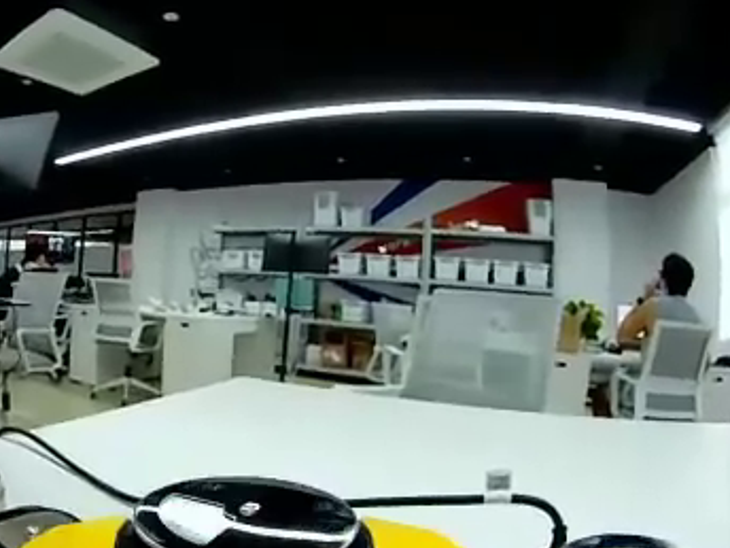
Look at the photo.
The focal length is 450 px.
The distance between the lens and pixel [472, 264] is 4.63 m.
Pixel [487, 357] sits 1.28 m from the camera.
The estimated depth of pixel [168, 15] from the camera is 2.25 m.
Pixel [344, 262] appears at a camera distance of 5.03 m.
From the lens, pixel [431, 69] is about 3.27 m away.
